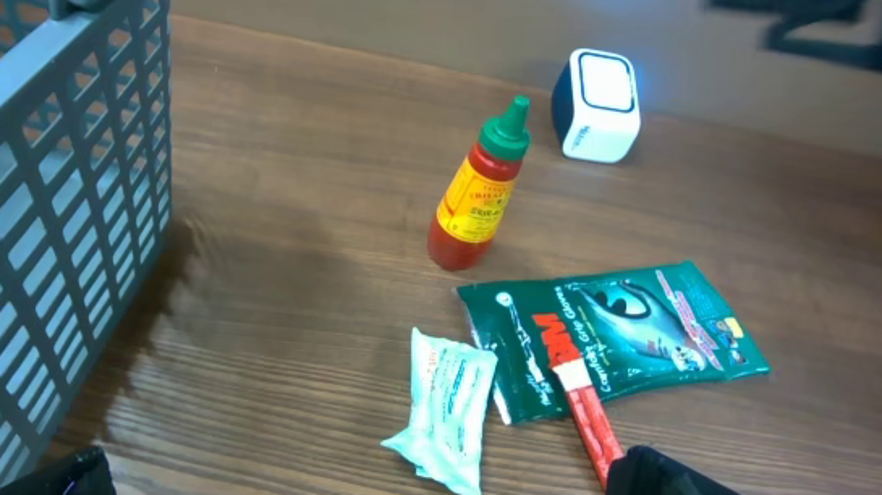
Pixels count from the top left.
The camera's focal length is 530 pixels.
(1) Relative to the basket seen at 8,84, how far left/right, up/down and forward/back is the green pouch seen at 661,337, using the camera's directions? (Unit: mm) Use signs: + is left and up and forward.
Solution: -412, -121, 318
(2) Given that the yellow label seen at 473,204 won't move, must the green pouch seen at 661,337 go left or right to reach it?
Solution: left
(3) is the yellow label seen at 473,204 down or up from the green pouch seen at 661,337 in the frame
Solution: up
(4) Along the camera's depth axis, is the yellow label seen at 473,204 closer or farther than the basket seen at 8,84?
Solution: farther
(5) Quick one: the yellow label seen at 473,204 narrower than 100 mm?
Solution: Yes
